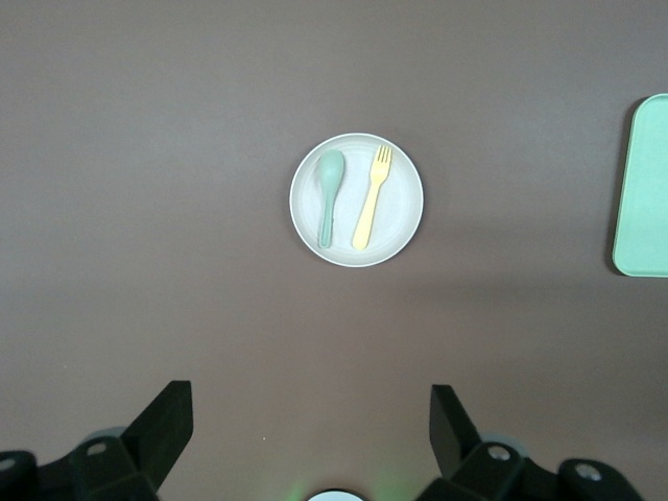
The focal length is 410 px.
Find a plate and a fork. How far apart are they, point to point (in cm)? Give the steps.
Plate: pixel (398, 216), depth ≈ 62.5 cm
Fork: pixel (383, 156), depth ≈ 60.4 cm
Gap across the image ≈ 9.2 cm
Depth gap = 62.5 - 60.4 = 2.1 cm
Straight-line distance = √(gap across the image² + depth gap²) = √(9.2² + 2.1²) = 9.4 cm
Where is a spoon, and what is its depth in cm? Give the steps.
Position in the image: (330, 167)
Opposite edges: (330, 150), (330, 244)
Size in the image = 244 - 150 = 94 px
Physical size ≈ 14.3 cm
Depth = focal length × physical size / size in the image = 410 × 14.3 / 94 = 62.4 cm
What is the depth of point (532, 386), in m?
0.66
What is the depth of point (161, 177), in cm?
63.4
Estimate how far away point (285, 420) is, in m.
0.70
